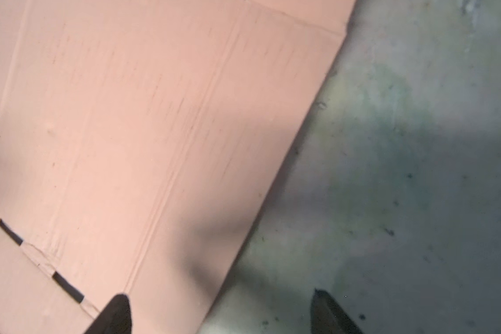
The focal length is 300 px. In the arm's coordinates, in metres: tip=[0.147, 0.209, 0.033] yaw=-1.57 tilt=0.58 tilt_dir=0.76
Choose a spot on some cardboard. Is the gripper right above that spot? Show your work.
Cardboard: pixel (104, 89)
Going straight down, the gripper lands at: (238, 274)
Offset right in the picture ≈ -0.061 m
Offset up in the picture ≈ 0.068 m
Picture right, in the arm's axes = (cos(yaw), sin(yaw)) = (cos(-1.57), sin(-1.57)) = (0.001, -1.000)
Picture up, in the arm's axes = (-sin(yaw), cos(yaw)) = (1.000, 0.001)
Move = offset right * picture right + offset up * picture up = -0.061 * (0.001, -1.000) + 0.068 * (1.000, 0.001) = (0.068, 0.061) m
New position = tip + move = (0.147, 0.209) + (0.068, 0.061) = (0.215, 0.270) m
Length of the move = sqrt(0.068^2 + 0.061^2) = 0.091 m
Lined up (within 0.02 m)? 0.091 >= 0.02, so no
